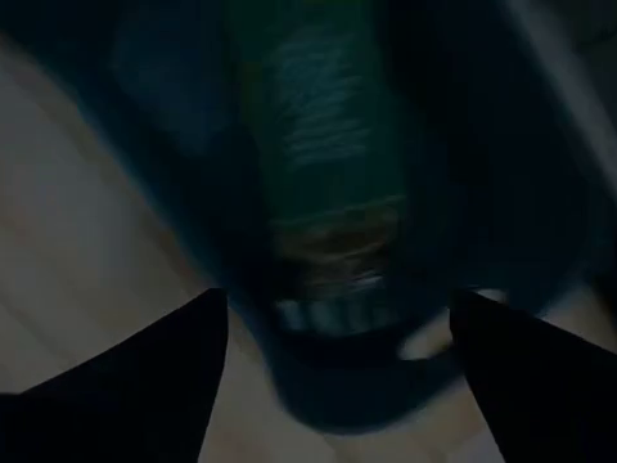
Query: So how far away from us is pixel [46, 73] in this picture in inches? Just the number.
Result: 5.5
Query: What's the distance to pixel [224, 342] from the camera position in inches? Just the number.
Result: 4.0
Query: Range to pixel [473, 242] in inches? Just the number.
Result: 6.4
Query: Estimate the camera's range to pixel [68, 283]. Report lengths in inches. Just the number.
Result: 5.9
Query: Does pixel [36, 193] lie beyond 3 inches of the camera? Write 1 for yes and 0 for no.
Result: 1
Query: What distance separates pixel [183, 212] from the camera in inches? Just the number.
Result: 5.9
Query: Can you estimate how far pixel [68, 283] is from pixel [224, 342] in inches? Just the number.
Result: 3.2
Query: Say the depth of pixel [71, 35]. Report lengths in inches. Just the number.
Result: 5.5
